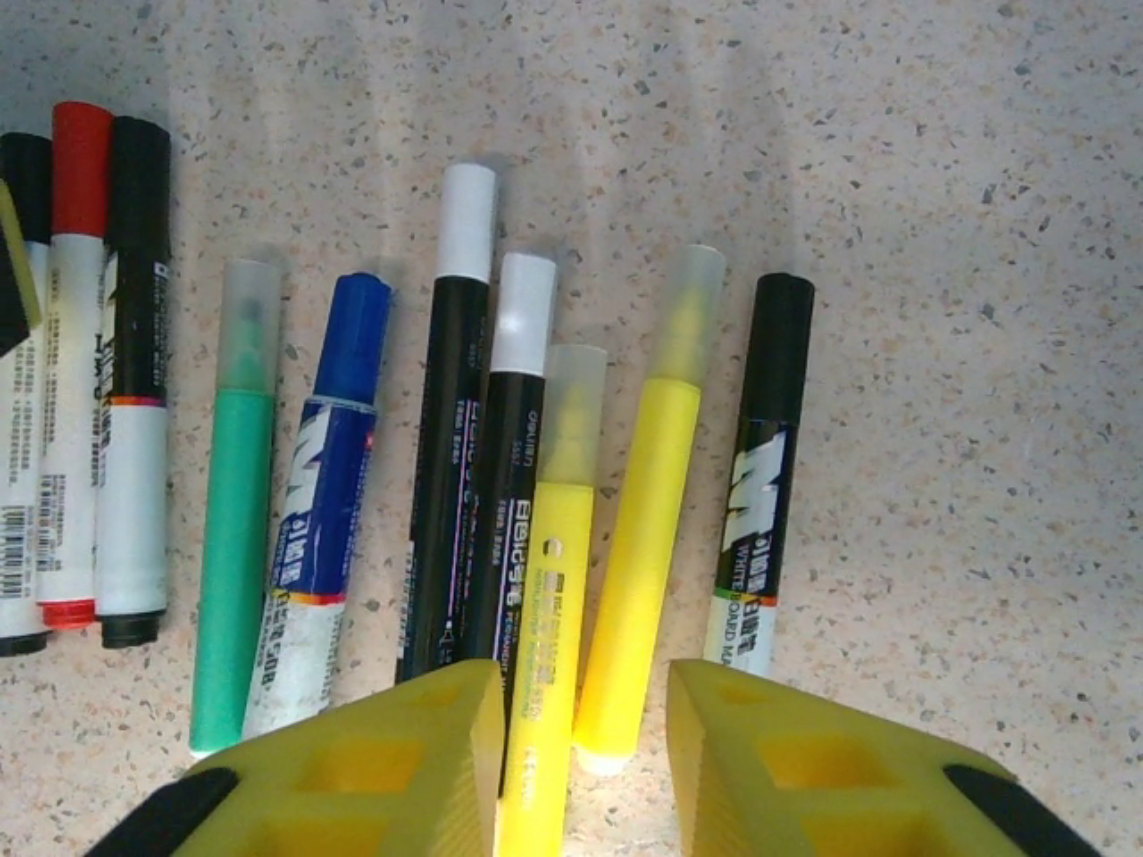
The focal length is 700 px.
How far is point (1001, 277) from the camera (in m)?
0.18
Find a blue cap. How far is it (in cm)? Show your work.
Position in the image: (359, 311)
Edge pixels: (343, 398), (366, 273)
Span in the image = sqrt((366 - 343)^2 + (398 - 273)^2) = 127 px
Actual span: about 3.3 cm
Distance = focal length * actual span / span in the image = 700 * 3.3 / 127 = 18.2 cm
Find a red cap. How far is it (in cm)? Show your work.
Position in the image: (81, 125)
Edge pixels: (77, 232), (83, 102)
Span in the image = sqrt((83 - 77)^2 + (232 - 102)^2) = 130 px
Actual span: about 3.8 cm
Distance = focal length * actual span / span in the image = 700 * 3.8 / 130 = 20.5 cm
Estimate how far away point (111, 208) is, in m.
0.19
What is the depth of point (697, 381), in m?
0.18
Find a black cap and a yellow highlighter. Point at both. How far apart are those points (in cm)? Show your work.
Black cap: at (783, 299), depth: about 17.5 cm
Yellow highlighter: at (609, 718), depth: about 17.0 cm
Difference in the image plane: about 11.2 cm
Depth difference = 17.5 - 17.0 = 0.5 cm
Total distance = sqrt(difference in the image plane^2 + depth difference^2) = sqrt(11.2^2 + 0.5^2) = 11.2 cm
